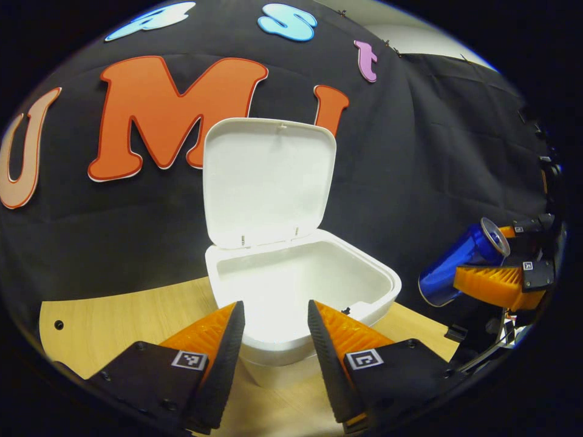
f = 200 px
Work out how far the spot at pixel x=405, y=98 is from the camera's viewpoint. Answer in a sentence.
The camera sees the spot at pixel x=405, y=98 at a depth of 58 centimeters.
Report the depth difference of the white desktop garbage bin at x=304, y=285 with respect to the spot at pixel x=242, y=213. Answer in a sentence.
The depth of the white desktop garbage bin at x=304, y=285 exceeds that of the spot at pixel x=242, y=213 by 11 centimeters.
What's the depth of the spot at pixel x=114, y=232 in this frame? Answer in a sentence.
Measured from the camera, the spot at pixel x=114, y=232 is 29 centimeters away.
